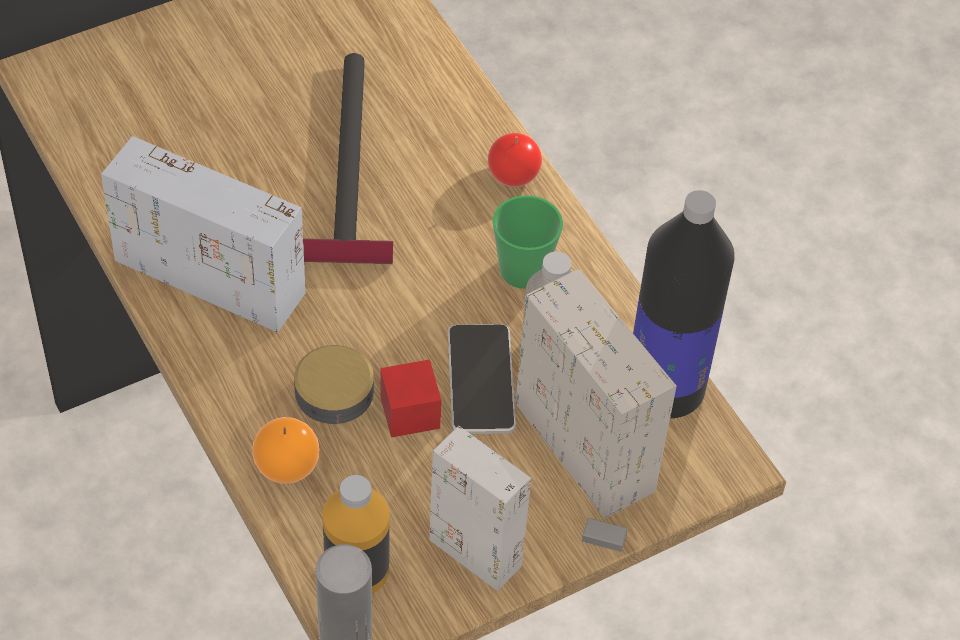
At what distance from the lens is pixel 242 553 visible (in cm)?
300.0

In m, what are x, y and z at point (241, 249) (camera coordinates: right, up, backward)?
(-0.252, 0.075, -2.221)

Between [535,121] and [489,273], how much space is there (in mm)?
1183

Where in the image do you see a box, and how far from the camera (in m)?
(593, 392), 2.066 m

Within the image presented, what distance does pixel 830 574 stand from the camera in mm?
3017

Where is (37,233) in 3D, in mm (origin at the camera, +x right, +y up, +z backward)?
(-592, 116, -2807)

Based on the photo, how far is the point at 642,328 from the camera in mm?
2173

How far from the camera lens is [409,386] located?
221.0cm

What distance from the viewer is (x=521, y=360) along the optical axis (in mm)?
2196

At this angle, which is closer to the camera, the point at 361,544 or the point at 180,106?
the point at 361,544

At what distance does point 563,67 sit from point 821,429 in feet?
2.705

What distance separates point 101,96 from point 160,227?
317mm

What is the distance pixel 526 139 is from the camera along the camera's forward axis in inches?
95.33

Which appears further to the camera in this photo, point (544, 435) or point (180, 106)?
point (180, 106)

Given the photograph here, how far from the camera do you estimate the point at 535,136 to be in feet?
11.480

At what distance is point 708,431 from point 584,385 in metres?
0.233

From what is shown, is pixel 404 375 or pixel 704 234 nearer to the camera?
pixel 704 234

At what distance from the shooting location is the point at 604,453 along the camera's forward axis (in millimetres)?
2108
